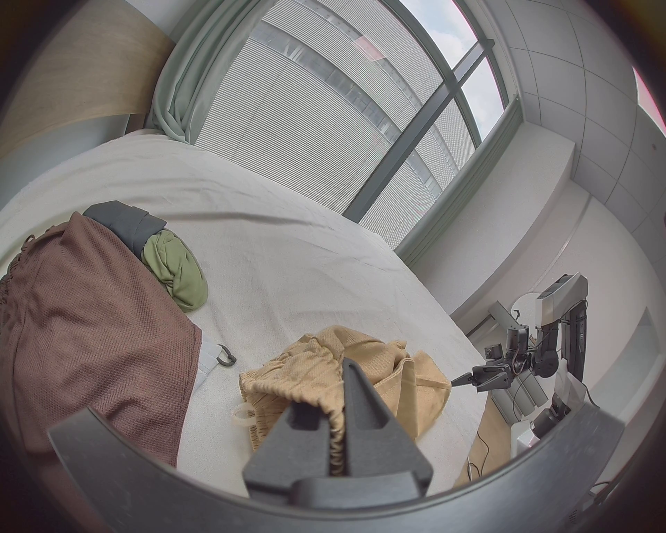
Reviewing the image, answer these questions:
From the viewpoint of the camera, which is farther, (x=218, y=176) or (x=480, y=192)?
(x=480, y=192)

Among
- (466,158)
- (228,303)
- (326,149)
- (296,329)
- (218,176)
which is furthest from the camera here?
(466,158)

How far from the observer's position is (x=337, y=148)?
115.8 centimetres

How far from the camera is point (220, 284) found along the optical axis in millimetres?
277

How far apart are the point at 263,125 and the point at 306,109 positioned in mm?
282

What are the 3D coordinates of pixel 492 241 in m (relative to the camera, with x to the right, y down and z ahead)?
(1.729, -0.268, 1.526)

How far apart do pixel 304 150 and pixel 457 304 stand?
2.085 meters

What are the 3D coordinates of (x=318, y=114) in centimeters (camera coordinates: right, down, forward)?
(-8.4, -98.0, 94.2)

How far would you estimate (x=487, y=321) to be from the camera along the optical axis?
185.5 centimetres

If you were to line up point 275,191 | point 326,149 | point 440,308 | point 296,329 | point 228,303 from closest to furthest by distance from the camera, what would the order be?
1. point 228,303
2. point 296,329
3. point 275,191
4. point 440,308
5. point 326,149

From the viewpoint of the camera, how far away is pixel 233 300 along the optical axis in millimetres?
273

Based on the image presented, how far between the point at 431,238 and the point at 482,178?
0.982 meters

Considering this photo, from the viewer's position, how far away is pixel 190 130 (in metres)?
0.649

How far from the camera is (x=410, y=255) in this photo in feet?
6.504

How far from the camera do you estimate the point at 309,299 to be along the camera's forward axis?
388mm

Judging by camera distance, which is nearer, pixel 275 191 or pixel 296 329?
pixel 296 329

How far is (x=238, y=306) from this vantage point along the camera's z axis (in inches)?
10.65

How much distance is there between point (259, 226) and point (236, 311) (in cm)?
30.5

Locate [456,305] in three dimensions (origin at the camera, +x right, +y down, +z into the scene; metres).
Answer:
(1.383, 0.433, 1.732)

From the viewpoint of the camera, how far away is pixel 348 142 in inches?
45.45

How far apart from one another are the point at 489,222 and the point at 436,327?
5.588 feet

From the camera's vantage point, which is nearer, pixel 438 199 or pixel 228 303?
pixel 228 303

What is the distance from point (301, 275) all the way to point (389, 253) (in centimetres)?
105.4
